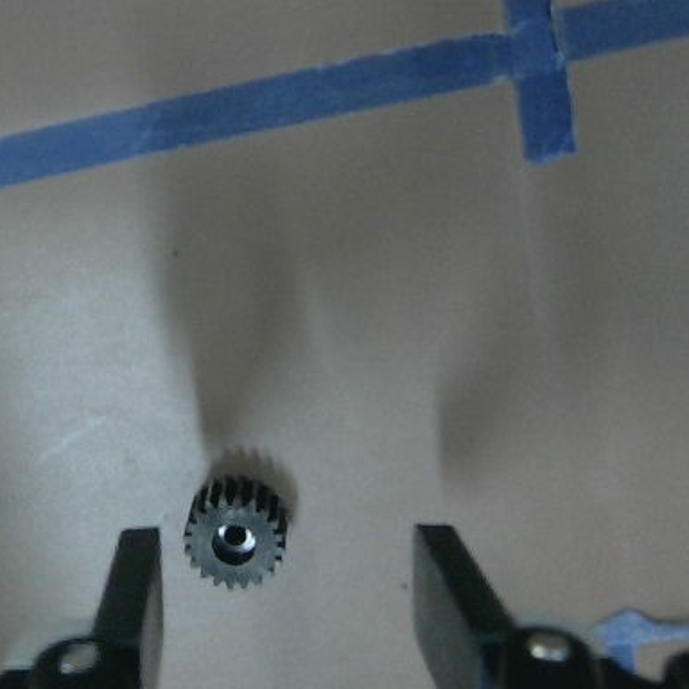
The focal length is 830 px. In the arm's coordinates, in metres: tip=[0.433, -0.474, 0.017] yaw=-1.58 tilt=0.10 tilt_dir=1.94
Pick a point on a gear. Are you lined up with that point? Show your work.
Gear: at (239, 523)
Spot straight below the gripper: (287, 527)
Gap right in the image ≈ -0.010 m
Gap up in the image ≈ 0.001 m
Image right, in the arm's axes = (cos(yaw), sin(yaw)) = (cos(-1.58), sin(-1.58)) = (-0.009, -1.000)
Image up, in the arm's axes = (-sin(yaw), cos(yaw)) = (1.000, -0.009)
Move = gap right * image right + gap up * image up = -0.010 * (-0.009, -1.000) + 0.001 * (1.000, -0.009) = (0.001, 0.010) m
Goal = tip + move = (0.433, -0.474) + (0.001, 0.010) = (0.434, -0.464) m
Length of the move = sqrt(0.001^2 + 0.010^2) = 0.010 m
Lined up (within 0.02 m)? 0.010 < 0.02, so yes
